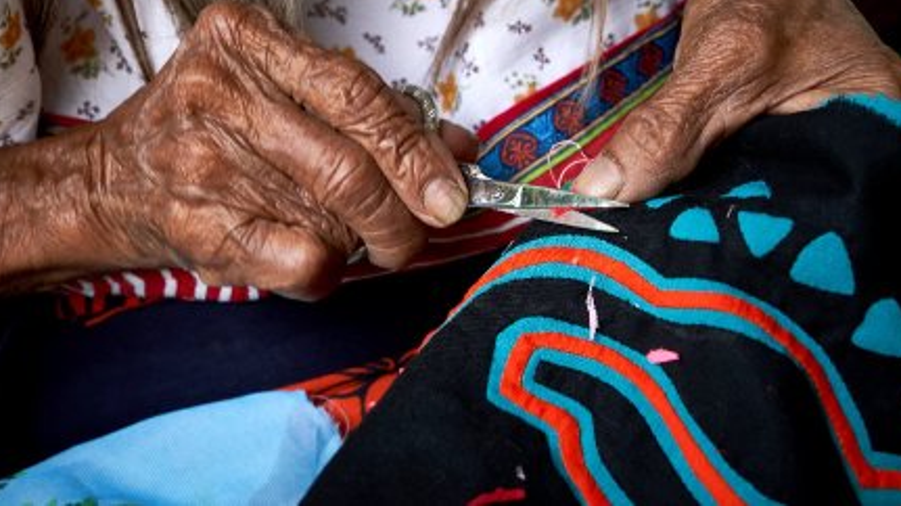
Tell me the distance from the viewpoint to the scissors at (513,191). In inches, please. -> Approx. 12.0 in.
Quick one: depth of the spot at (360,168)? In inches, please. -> Approx. 12.0 in.
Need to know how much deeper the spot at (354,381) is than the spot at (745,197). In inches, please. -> Approx. 3.0 in.
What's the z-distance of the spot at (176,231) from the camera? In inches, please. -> Approx. 12.8 in.
